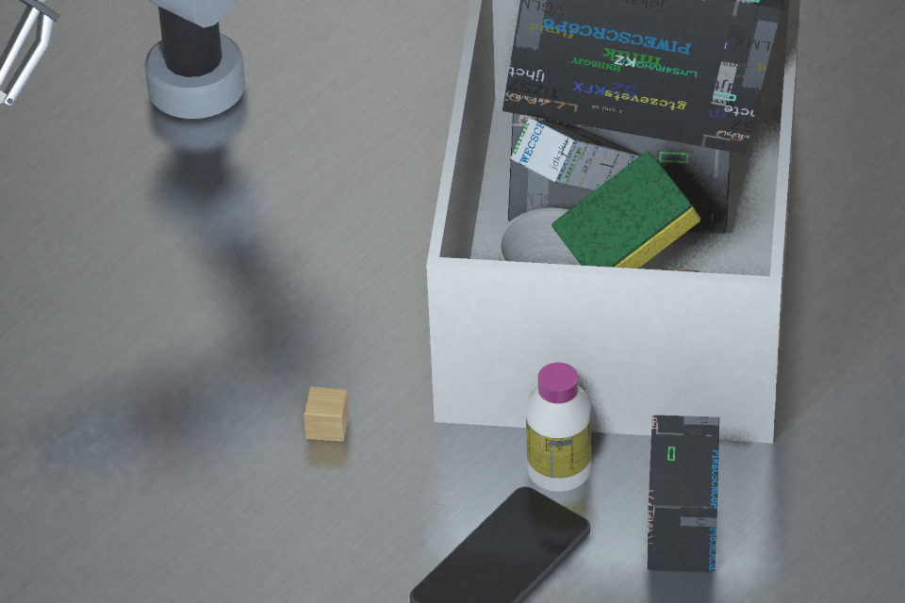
Camera distance of the phone seen at <506, 553>? Measure in feet.
Answer: roughly 8.4 ft
Pixel <178, 25>: more than 20 ft from the lens or not? (yes/no)
Answer: no
The bottle seen at <558, 430> is how far from the phone seen at <506, 553>? Measure in feet.
Answer: roughly 0.3 ft
Estimate, in the real 3D scene, the distance from pixel <178, 25> to the sponge seen at <627, 218>. Measure in feet.
Answer: roughly 1.5 ft
